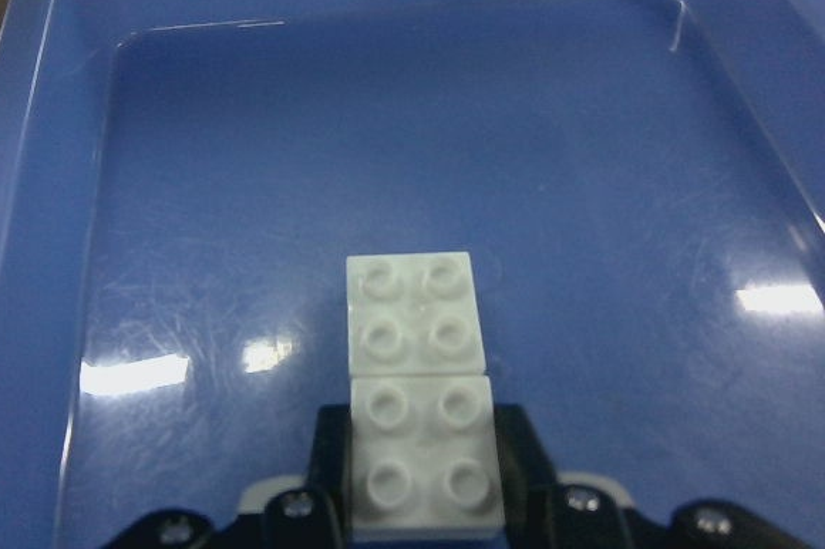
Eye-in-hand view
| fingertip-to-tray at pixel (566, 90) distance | 13.4 cm |
